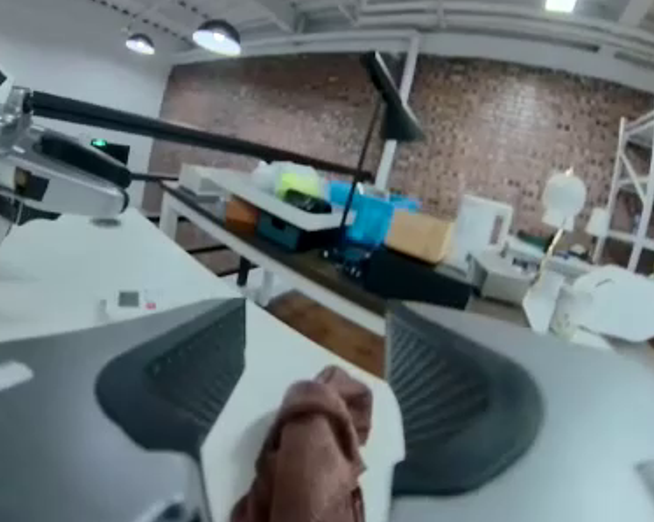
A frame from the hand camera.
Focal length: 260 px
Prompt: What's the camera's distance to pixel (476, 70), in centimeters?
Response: Roughly 190.5 centimeters.

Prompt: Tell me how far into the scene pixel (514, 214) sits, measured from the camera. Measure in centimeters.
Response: Roughly 208.8 centimeters.

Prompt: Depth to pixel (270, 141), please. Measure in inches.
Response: Roughly 130.9 inches.

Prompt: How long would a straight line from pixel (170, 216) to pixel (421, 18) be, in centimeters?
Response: Roughly 264.0 centimeters.

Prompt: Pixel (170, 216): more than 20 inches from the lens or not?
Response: Yep.

